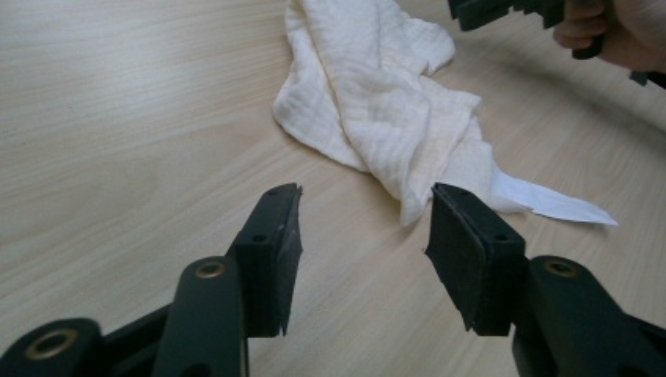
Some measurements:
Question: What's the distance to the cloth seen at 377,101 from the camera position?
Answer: around 219 millimeters

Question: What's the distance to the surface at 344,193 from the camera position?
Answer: around 194 millimeters

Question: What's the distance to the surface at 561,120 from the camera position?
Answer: around 317 millimeters

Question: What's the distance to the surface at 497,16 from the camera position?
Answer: around 293 millimeters

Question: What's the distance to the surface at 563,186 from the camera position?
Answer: around 255 millimeters

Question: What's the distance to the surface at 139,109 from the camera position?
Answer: around 192 millimeters

